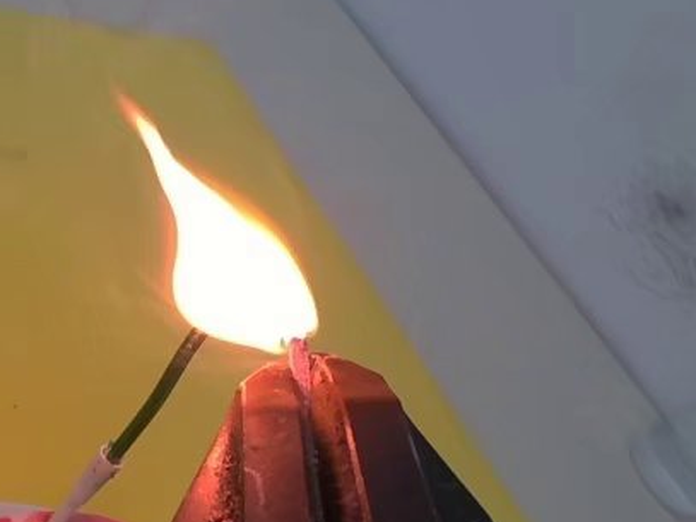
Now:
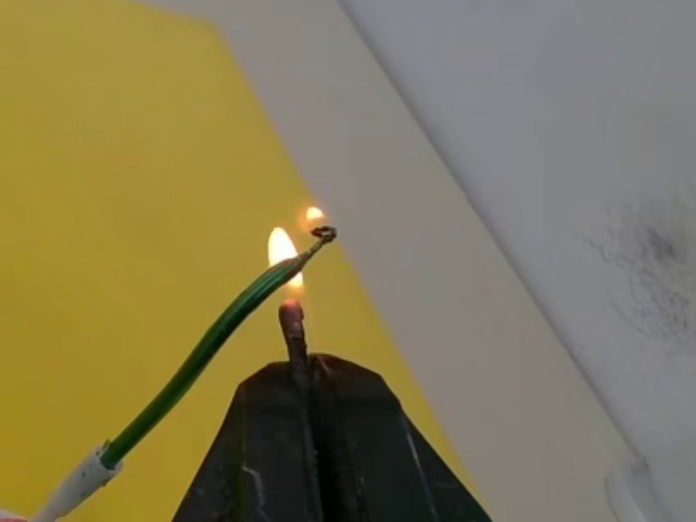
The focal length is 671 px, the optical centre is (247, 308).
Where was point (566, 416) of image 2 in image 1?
[586, 384]
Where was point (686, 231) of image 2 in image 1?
[693, 192]
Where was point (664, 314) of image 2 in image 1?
[678, 275]
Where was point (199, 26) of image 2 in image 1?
[194, 45]
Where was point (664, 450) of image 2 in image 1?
[686, 409]
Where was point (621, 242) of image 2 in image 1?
[630, 207]
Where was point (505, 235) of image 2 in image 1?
[515, 211]
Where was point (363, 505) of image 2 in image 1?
on the gripper
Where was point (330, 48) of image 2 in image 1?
[328, 47]
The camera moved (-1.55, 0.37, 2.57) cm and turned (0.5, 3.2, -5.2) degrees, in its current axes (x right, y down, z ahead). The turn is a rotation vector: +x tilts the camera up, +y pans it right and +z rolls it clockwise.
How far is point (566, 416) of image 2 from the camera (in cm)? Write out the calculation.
Same point in image 1: (586, 384)
Lens distortion: small
Corrected for the turn = (586, 384) rotated by (-0.5, -3.2, 5.2) degrees = (532, 416)
Shift in x = 532 - 566 = -34 px
Pixels from centre = 532 - 247 = 285 px
Depth = (focal length * move right - pixels from centre * move ahead) / shift = (671 * (-1.55) - 285 * 2.57) / (-34) = (-1040.05 - 732.45) / (-34) = -1772.5 / (-34) = 52.1 cm
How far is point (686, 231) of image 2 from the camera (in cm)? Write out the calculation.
Same point in image 1: (693, 192)
Lens distortion: small
Corrected for the turn = (693, 192) rotated by (-0.5, -3.2, 5.2) degrees = (648, 240)
Shift in x = 648 - 686 = -38 px
Pixels from centre = 648 - 247 = 401 px
Depth = (focal length * move right - pixels from centre * move ahead) / shift = (671 * (-1.55) - 401 * 2.57) / (-38) = (-1040.05 - 1030.57) / (-38) = -2070.62 / (-38) = 54.5 cm
